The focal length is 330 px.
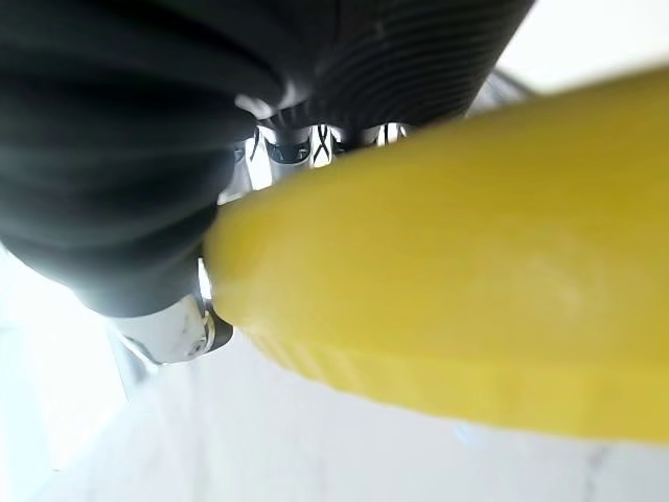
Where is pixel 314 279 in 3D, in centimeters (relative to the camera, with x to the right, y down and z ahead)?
(-0.1, 0.2, 6.6)

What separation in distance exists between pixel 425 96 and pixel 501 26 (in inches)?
0.69

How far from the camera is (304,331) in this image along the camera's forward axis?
0.075 metres

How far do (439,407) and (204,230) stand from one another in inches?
2.49

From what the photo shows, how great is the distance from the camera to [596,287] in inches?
1.86

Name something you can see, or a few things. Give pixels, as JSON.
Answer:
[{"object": "plate", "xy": [450, 281]}]

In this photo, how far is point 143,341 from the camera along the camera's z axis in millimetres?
95

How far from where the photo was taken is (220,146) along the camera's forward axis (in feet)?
0.199

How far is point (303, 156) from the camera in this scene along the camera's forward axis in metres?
0.121

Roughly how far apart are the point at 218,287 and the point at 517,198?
73 millimetres

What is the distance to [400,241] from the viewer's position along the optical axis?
0.184 ft

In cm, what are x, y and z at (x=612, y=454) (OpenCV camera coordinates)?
(50.2, 31.5, 55.1)

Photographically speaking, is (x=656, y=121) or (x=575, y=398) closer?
(x=656, y=121)

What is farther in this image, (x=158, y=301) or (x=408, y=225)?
(x=158, y=301)

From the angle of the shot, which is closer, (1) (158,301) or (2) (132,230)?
(2) (132,230)

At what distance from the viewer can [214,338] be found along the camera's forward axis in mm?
111

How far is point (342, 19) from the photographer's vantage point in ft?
0.177
